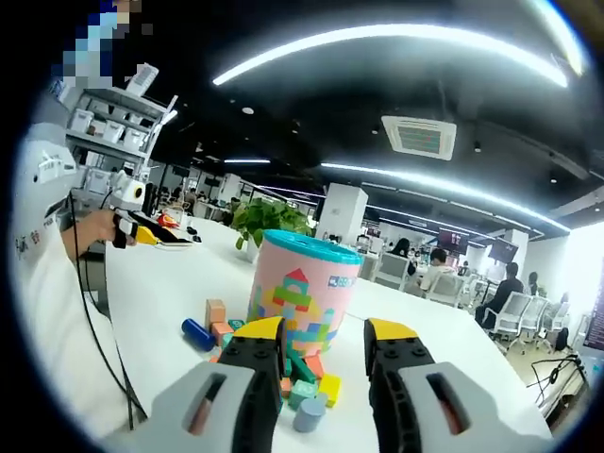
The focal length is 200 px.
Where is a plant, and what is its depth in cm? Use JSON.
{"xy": [269, 221], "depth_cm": 77.9}
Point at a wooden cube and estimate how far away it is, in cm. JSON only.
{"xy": [215, 311], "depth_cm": 28.3}
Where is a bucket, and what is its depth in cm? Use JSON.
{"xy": [302, 287], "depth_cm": 30.3}
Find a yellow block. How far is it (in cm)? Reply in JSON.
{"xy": [329, 387], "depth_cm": 22.1}
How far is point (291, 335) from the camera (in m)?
0.305
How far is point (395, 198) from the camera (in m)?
5.592
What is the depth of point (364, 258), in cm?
325.8
